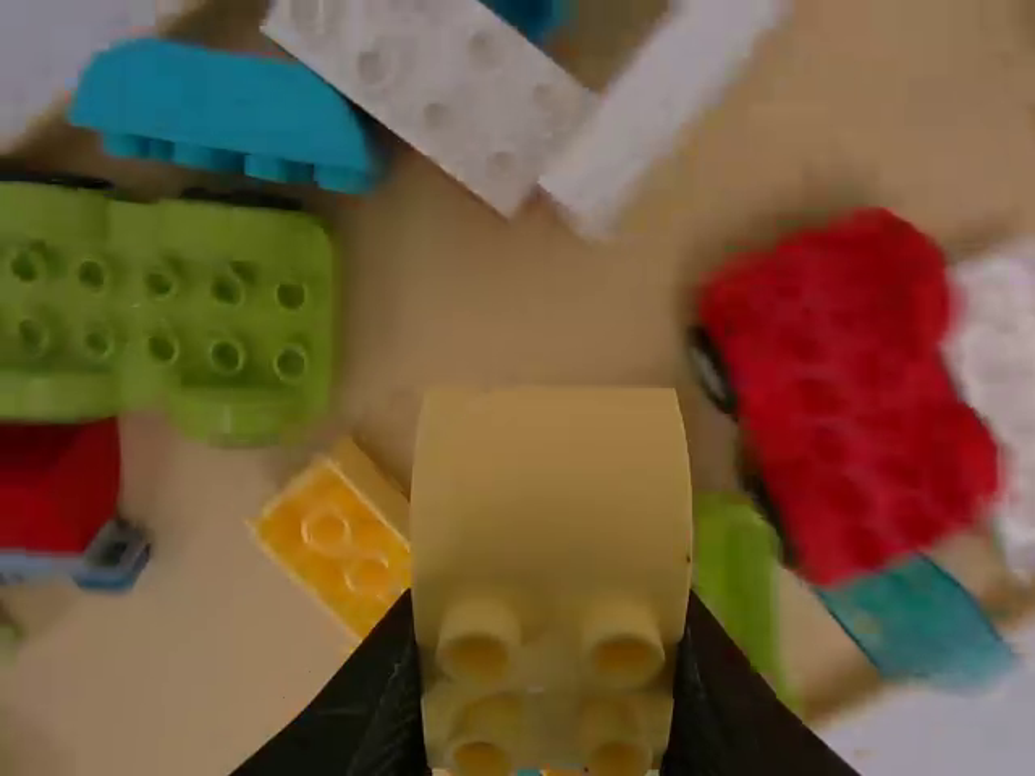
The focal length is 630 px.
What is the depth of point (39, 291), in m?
0.144
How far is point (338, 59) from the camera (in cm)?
12.3
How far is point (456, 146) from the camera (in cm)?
12.7
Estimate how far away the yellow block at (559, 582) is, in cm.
7.5
